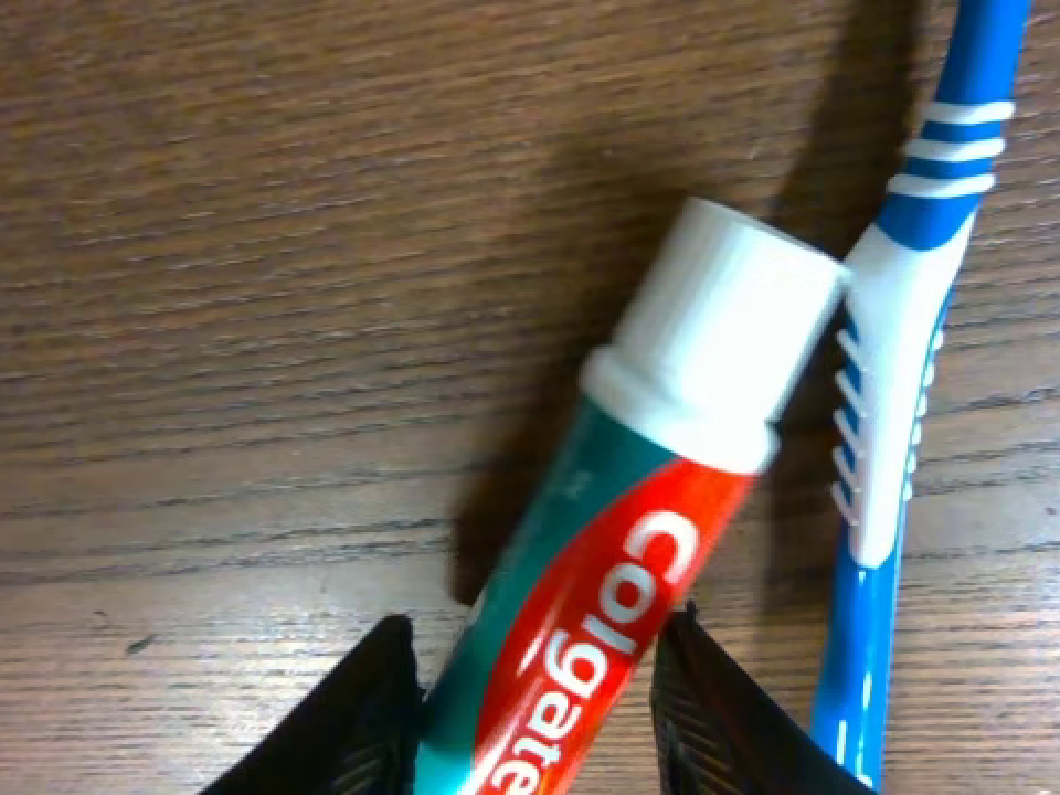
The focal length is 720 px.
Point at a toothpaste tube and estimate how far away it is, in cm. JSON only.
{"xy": [685, 385], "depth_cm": 7.2}
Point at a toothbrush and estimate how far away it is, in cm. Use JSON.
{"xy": [906, 255], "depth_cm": 7.4}
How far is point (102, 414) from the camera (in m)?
0.105
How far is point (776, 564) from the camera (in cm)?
9.8
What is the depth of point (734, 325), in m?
0.070
